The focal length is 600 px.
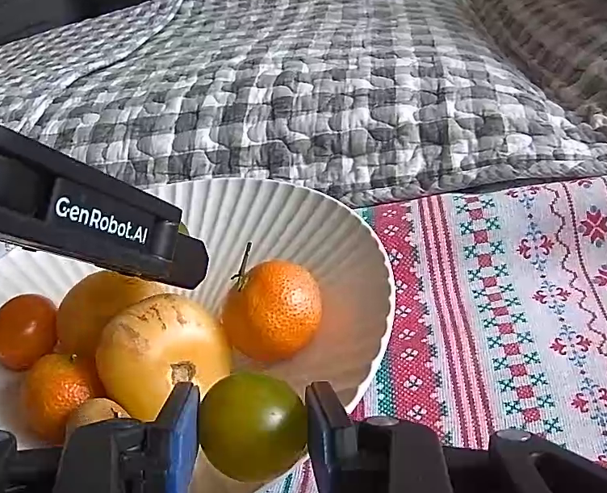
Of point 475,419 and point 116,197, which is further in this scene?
point 475,419

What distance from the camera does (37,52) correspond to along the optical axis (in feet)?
2.233

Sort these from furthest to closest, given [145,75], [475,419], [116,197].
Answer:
[145,75], [475,419], [116,197]

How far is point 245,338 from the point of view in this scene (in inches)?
8.60

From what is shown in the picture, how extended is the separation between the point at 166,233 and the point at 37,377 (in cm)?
11.5

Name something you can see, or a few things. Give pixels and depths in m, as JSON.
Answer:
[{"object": "small orange tomato", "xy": [23, 329], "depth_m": 0.240}, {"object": "white ribbed plate", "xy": [336, 232], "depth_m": 0.262}, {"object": "big yellow fruit", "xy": [163, 346], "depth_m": 0.207}, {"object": "stemmed tangerine", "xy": [274, 309], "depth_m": 0.214}, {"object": "dark green tomato", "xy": [253, 410], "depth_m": 0.134}]

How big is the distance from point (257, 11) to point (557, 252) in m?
0.483

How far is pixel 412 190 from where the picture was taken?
31.3cm

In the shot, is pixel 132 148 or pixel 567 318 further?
pixel 132 148

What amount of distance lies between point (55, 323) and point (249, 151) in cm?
15.8

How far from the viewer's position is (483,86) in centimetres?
34.3

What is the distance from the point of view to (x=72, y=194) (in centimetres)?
11.4

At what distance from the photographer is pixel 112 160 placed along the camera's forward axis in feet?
1.226

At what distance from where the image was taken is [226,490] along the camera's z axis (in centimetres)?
16.4

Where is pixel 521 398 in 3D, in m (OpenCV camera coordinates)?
(0.082, 0.056, 0.211)

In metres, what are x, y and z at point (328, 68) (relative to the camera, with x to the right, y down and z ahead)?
(0.017, -0.118, 0.389)

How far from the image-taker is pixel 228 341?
0.740ft

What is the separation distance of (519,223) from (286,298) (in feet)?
0.413
